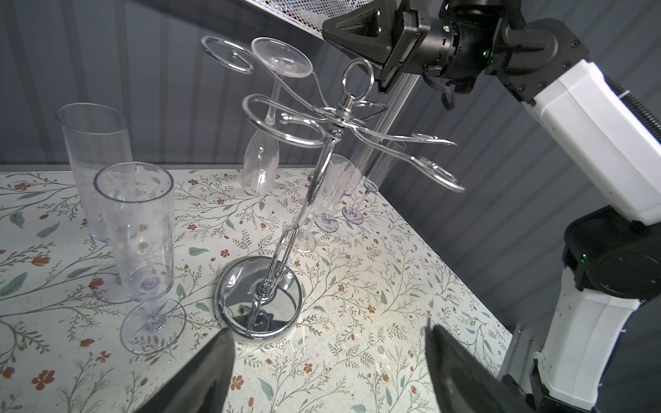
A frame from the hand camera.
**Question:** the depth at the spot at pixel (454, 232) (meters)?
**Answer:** approximately 0.78 meters

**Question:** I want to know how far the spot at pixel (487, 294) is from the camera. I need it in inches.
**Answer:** approximately 29 inches

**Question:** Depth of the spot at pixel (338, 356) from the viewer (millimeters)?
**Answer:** approximately 395 millimeters

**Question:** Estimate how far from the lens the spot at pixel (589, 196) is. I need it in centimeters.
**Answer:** approximately 54 centimeters

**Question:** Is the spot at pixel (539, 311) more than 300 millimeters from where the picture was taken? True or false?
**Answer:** true

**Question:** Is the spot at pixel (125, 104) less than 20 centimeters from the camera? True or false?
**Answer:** false

